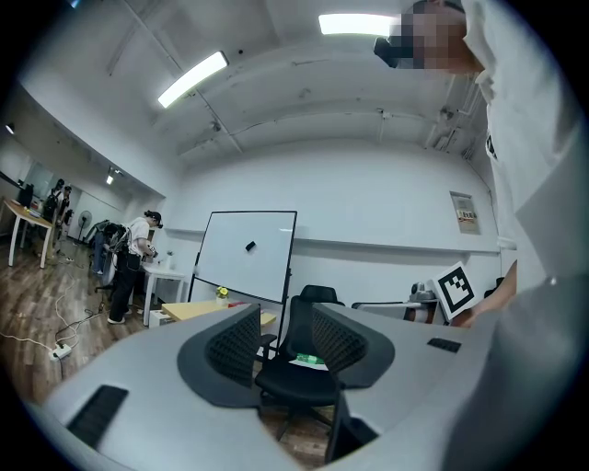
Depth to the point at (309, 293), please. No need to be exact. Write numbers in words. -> one hundred thirty-two centimetres
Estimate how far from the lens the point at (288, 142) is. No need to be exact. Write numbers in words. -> two hundred fourteen centimetres
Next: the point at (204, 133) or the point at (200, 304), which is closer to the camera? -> the point at (200, 304)
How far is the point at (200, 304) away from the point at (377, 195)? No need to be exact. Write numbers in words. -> two hundred six centimetres
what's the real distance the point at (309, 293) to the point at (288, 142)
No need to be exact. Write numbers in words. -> two hundred thirty-six centimetres
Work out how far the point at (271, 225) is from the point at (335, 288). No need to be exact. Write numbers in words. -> ninety-four centimetres
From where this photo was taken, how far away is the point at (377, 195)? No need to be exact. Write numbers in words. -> one hundred forty-three centimetres
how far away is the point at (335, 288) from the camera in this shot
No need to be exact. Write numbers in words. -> one hundred thirty-seven centimetres
